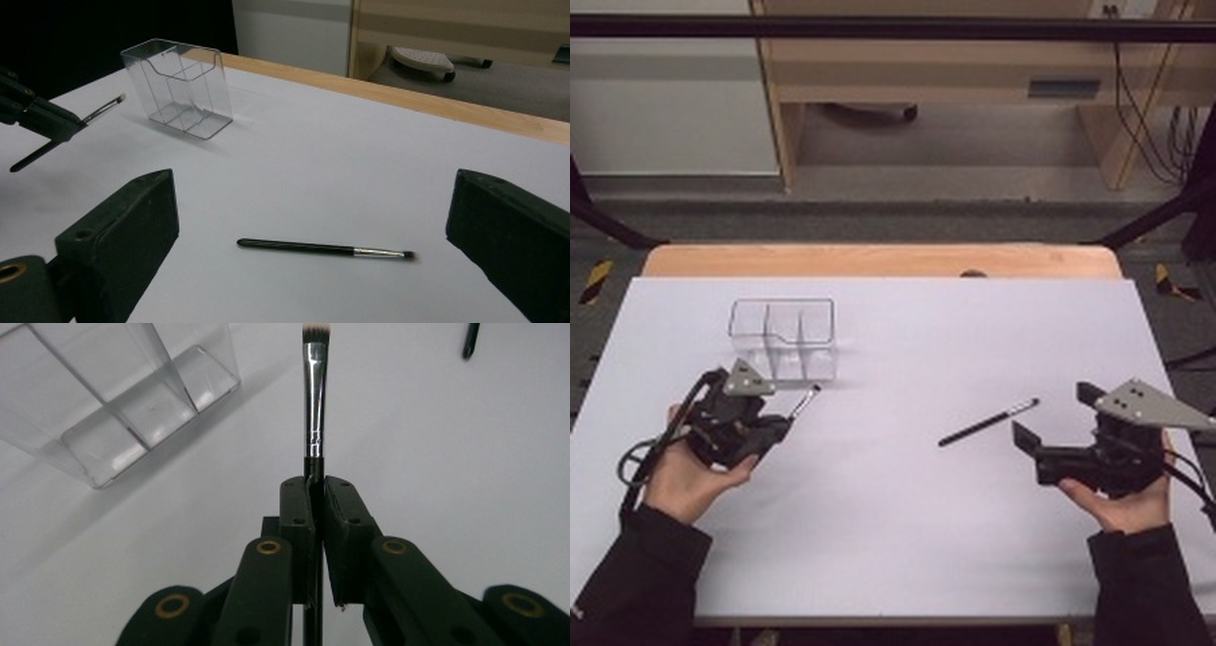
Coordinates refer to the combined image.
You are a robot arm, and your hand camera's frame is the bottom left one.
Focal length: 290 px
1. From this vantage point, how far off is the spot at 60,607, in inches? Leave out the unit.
6.4
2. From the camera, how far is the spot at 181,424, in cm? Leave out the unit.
19.8
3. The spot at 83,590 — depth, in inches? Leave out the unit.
6.5
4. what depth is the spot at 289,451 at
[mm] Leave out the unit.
195
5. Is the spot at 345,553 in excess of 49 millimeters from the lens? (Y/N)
Y
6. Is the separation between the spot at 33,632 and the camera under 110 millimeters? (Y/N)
N
